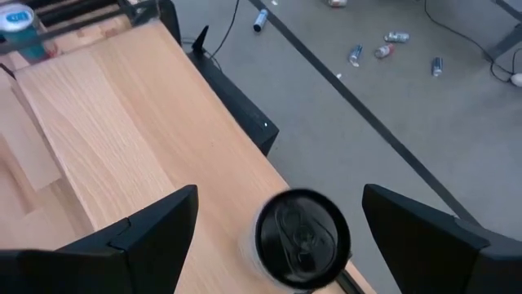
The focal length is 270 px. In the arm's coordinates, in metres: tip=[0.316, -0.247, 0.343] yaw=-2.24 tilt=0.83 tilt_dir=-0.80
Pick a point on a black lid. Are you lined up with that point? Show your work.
Black lid: pixel (302, 227)
Going straight down, the gripper lands at: (265, 217)
Offset right in the picture ≈ 0.022 m
Offset up in the picture ≈ -0.005 m
Picture right, in the arm's axes = (cos(yaw), sin(yaw)) = (cos(-2.24), sin(-2.24)) = (-0.620, -0.784)
Picture up, in the arm's axes = (-sin(yaw), cos(yaw)) = (0.784, -0.620)
Move = offset right × picture right + offset up × picture up = 0.022 × (-0.620, -0.784) + (-0.005) × (0.784, -0.620) = (-0.018, -0.014) m
Target = tip + move = (0.316, -0.247) + (-0.018, -0.014) = (0.298, -0.261) m
Length of the move = √((-0.018)² + (-0.014)²) = 0.023 m
Lined up (within 0.02 m)? 0.023 ≥ 0.02, so no
